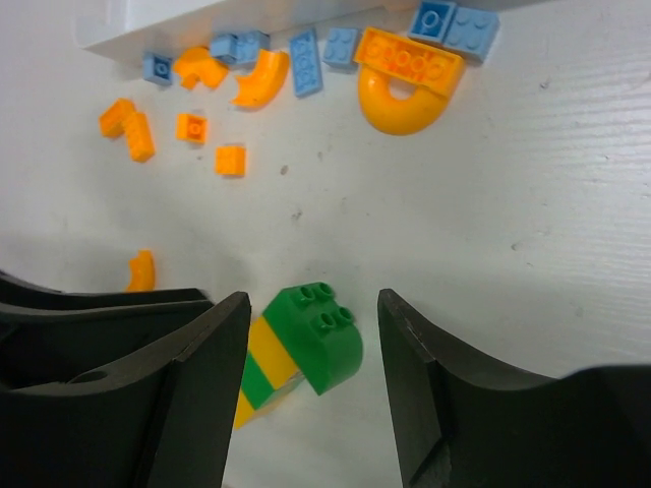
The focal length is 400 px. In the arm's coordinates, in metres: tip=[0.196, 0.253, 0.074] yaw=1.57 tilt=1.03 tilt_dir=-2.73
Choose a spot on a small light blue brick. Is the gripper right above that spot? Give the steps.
Small light blue brick: at (303, 50)
Going straight down, the gripper lands at: (378, 288)
Error right in the image ≈ -0.036 m
Error up in the image ≈ 0.123 m
Image right, in the arm's axes = (cos(yaw), sin(yaw)) = (cos(1.57), sin(1.57)) = (0.001, 1.000)
Image up, in the arm's axes = (-sin(yaw), cos(yaw)) = (-1.000, 0.001)
Move = error right × image right + error up × image up = -0.036 × (0.001, 1.000) + 0.123 × (-1.000, 0.001) = (-0.123, -0.036) m
Target = tip + move = (0.196, 0.253) + (-0.123, -0.036) = (0.073, 0.217) m
Distance to move = √((-0.123)² + (-0.036)²) = 0.128 m
Lined up (within 0.02 m)? 0.128 ≥ 0.02, so no
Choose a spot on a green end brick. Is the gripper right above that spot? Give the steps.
Green end brick: at (317, 330)
Going straight down, the gripper lands at: (378, 288)
Error right in the image ≈ -0.016 m
Error up in the image ≈ -0.018 m
Image right, in the arm's axes = (cos(yaw), sin(yaw)) = (cos(1.57), sin(1.57)) = (0.001, 1.000)
Image up, in the arm's axes = (-sin(yaw), cos(yaw)) = (-1.000, 0.001)
Move = error right × image right + error up × image up = -0.016 × (0.001, 1.000) + (-0.018) × (-1.000, 0.001) = (0.018, -0.016) m
Target = tip + move = (0.196, 0.253) + (0.018, -0.016) = (0.214, 0.237) m
Distance to move = √(0.018² + (-0.016)²) = 0.024 m
Lined up (within 0.02 m)? 0.024 ≥ 0.02, so no
